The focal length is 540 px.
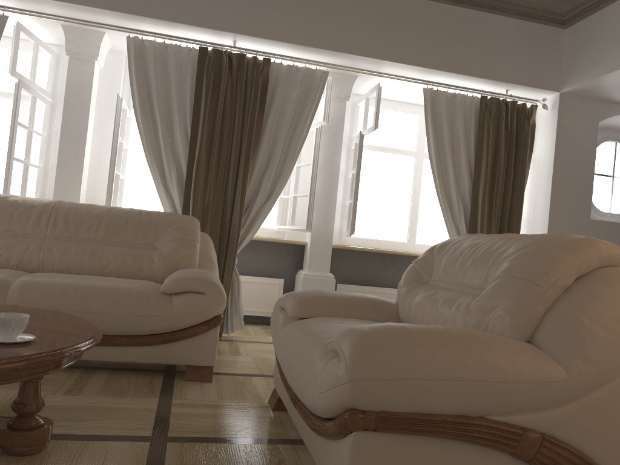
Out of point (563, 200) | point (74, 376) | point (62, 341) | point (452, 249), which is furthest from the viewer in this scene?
point (563, 200)

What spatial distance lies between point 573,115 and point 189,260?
3527 mm

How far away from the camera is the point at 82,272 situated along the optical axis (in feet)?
10.4

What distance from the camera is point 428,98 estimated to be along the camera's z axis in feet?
14.9

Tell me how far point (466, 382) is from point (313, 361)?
0.50m

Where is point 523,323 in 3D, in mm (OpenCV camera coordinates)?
(656, 278, 1651)

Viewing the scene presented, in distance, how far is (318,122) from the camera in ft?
15.2

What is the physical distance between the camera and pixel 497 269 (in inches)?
74.5

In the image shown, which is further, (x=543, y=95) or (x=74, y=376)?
(x=543, y=95)

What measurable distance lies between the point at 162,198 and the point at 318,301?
2.16 m

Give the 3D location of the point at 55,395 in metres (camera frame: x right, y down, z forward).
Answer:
(-1.12, 0.72, 2.36)

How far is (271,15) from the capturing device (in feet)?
13.4

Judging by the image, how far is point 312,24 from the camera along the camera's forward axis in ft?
13.7

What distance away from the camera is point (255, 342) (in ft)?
13.3

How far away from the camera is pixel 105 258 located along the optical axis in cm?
318

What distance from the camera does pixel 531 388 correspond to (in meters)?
1.48

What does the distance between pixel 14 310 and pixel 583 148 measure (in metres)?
4.50

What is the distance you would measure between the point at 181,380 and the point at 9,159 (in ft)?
7.80

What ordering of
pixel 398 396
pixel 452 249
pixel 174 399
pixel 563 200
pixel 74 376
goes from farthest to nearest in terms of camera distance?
1. pixel 563 200
2. pixel 74 376
3. pixel 174 399
4. pixel 452 249
5. pixel 398 396

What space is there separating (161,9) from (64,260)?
1.99 metres

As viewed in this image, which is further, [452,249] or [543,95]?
[543,95]

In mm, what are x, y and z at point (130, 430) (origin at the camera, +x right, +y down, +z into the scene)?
(-681, 753, 2038)
